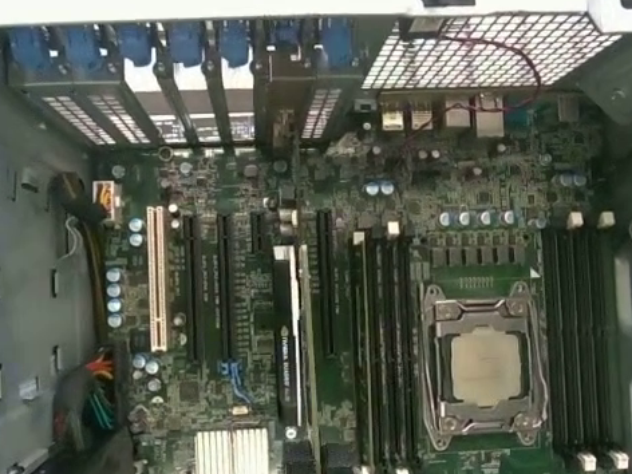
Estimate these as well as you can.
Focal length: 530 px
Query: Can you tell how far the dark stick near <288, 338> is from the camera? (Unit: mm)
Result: About 256 mm from the camera.
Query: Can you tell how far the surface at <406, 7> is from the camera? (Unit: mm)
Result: About 191 mm from the camera.
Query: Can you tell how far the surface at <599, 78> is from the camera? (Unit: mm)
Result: About 293 mm from the camera.
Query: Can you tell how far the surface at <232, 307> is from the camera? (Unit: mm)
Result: About 316 mm from the camera.
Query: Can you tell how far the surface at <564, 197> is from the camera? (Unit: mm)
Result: About 351 mm from the camera.
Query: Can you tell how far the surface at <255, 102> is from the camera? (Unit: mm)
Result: About 258 mm from the camera.
